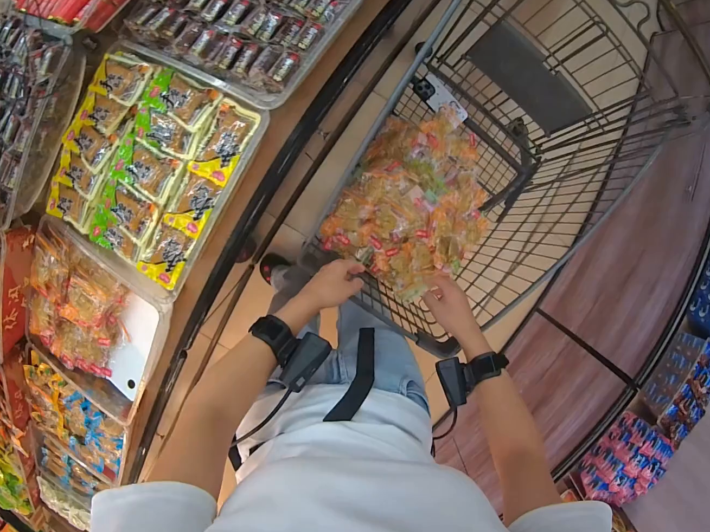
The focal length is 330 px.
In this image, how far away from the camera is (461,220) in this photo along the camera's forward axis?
0.769 metres

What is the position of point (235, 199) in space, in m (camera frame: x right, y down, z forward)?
(-0.192, -0.108, 0.508)

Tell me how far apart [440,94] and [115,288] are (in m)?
0.815

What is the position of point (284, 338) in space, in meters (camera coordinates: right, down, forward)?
(-0.082, 0.085, 0.380)

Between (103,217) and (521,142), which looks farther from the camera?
(521,142)

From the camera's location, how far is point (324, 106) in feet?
1.650

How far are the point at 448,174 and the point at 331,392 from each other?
0.604 m

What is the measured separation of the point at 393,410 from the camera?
39.1cm

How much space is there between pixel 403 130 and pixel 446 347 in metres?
0.478

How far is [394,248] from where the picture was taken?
0.729 m

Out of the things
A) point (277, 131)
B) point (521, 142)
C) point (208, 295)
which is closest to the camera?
point (277, 131)

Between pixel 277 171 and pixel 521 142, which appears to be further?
pixel 521 142

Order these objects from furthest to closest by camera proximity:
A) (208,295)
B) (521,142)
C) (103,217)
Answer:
(521,142), (208,295), (103,217)

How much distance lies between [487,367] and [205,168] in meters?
0.454

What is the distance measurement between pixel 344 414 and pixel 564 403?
95.9 cm

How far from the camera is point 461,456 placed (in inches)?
46.30

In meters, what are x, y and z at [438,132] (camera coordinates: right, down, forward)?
(0.205, -0.320, 0.744)

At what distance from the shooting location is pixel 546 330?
3.860 ft

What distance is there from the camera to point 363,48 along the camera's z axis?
461 mm

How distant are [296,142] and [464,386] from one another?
1.465 feet

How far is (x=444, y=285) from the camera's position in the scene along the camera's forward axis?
509mm

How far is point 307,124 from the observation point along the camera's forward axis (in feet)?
1.636
